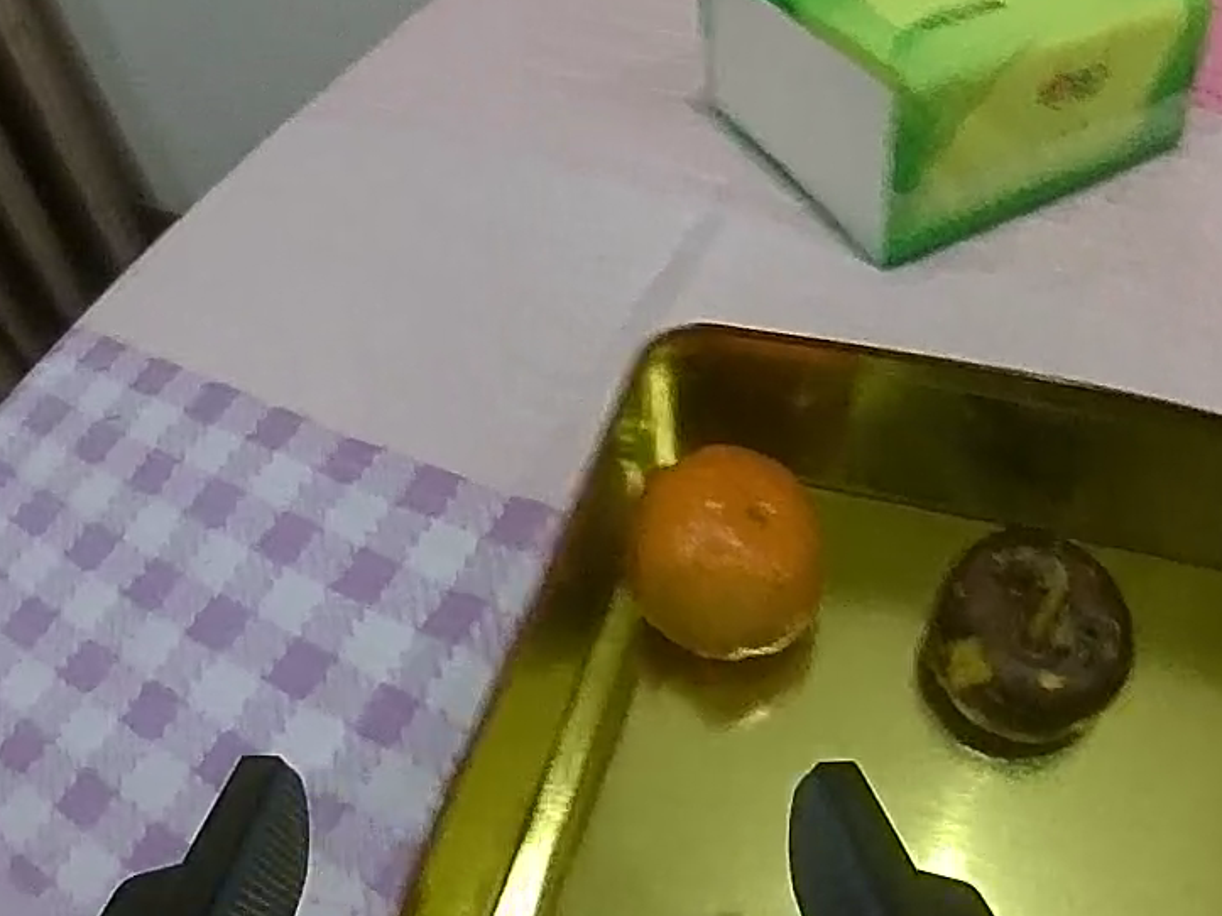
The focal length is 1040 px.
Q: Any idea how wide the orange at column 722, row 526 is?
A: 36 millimeters
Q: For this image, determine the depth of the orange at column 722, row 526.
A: 190 millimeters
